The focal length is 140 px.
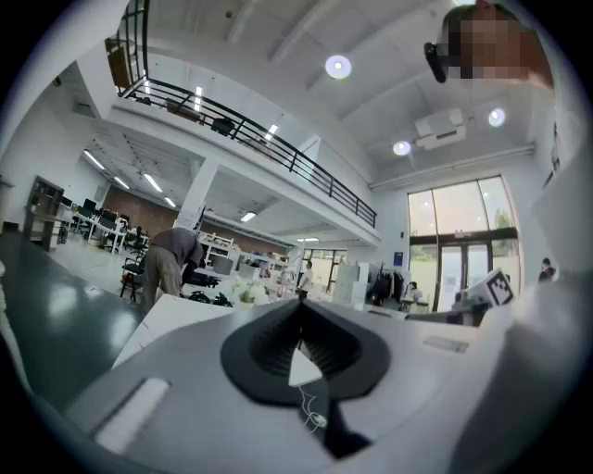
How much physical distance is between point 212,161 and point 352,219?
3.504 m

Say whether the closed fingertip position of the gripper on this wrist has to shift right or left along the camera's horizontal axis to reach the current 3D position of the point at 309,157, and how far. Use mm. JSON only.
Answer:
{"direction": "right", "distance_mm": 335}

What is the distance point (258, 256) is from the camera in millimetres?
2304

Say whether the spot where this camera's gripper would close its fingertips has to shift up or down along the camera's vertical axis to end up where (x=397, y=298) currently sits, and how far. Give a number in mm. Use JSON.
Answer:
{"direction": "down", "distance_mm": 1934}

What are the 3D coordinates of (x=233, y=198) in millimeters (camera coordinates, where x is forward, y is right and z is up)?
(3757, -1896, 990)

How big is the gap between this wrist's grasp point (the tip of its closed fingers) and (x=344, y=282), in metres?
5.541

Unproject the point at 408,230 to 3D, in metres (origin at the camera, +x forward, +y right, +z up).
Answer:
(4.100, 3.766, 0.092)

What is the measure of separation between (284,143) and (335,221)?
222.4 cm

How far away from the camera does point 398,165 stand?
182.90 inches

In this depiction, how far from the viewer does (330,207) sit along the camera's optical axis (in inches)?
128.43

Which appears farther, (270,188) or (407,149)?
(407,149)

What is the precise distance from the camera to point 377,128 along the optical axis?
12.172 ft

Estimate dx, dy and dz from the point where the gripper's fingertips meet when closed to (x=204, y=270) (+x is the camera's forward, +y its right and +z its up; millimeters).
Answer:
(1675, -1391, -506)

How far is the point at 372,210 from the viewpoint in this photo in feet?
16.135

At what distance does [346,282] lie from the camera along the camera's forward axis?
16.349 feet

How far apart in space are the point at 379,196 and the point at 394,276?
3.250 meters

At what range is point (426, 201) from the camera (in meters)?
3.898

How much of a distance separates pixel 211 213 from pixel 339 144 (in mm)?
4370

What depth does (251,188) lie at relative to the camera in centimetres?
308.5

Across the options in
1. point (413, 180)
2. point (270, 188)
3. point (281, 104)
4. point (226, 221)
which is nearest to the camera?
point (226, 221)

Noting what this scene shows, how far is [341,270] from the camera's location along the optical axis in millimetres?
5317

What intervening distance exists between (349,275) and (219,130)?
5.831 meters

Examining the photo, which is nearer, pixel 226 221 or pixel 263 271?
pixel 226 221

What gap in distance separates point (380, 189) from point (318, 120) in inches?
139.88

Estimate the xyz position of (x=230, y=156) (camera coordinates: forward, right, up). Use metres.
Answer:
(2.008, -1.130, 1.255)

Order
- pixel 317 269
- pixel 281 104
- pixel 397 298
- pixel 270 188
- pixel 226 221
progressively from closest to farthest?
1. pixel 226 221
2. pixel 270 188
3. pixel 281 104
4. pixel 397 298
5. pixel 317 269

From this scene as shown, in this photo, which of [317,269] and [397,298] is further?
[317,269]
